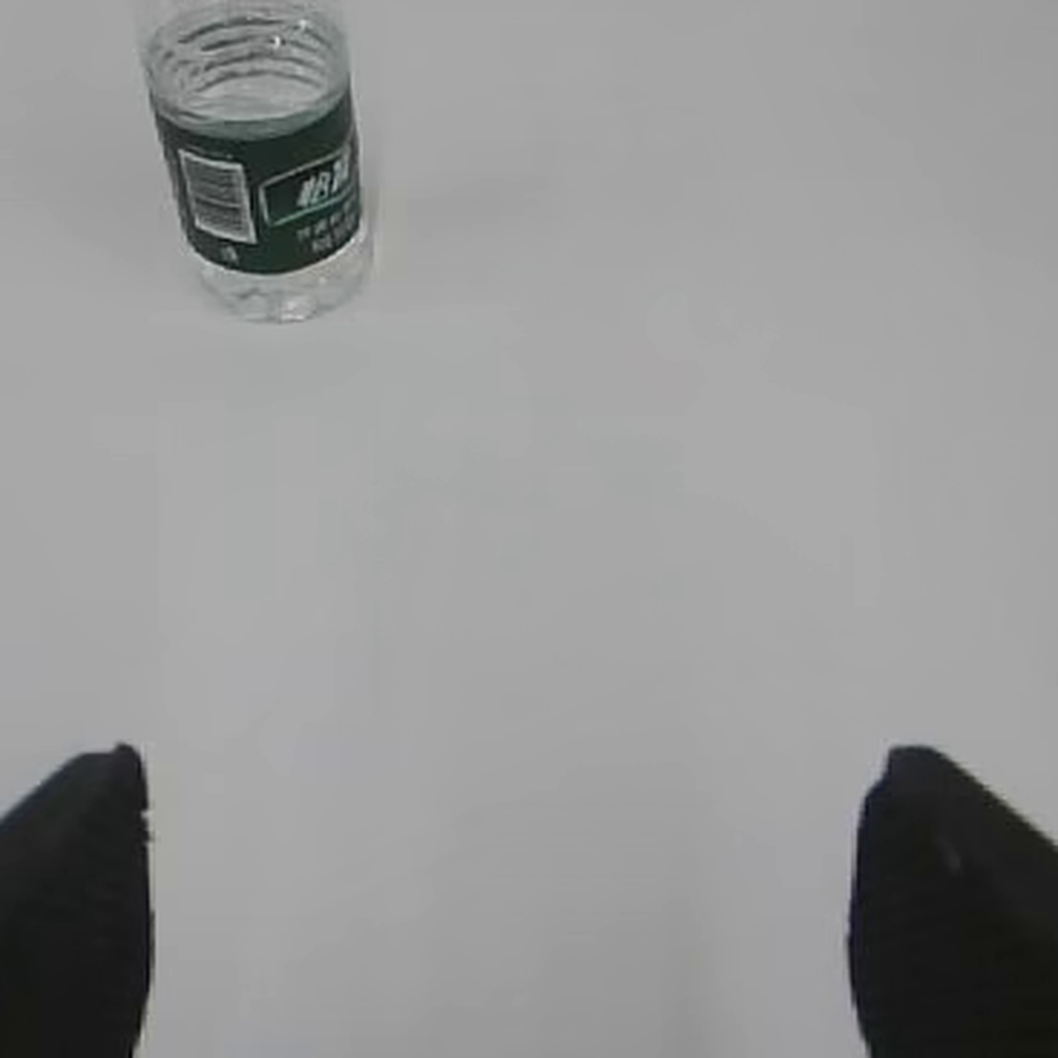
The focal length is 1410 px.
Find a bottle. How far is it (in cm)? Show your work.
Position in the image: (254, 110)
Edges: (149, 102), (349, 78)
Apparent size = √((349 − 149)² + (102 − 78)²) = 201 px
True size ≈ 5.7 cm
Distance = focal length × true size ÷ apparent size = 1410 × 5.7 ÷ 201 = 40.0 cm
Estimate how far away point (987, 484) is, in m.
0.416
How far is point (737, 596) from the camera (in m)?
0.390
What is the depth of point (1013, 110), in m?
0.530
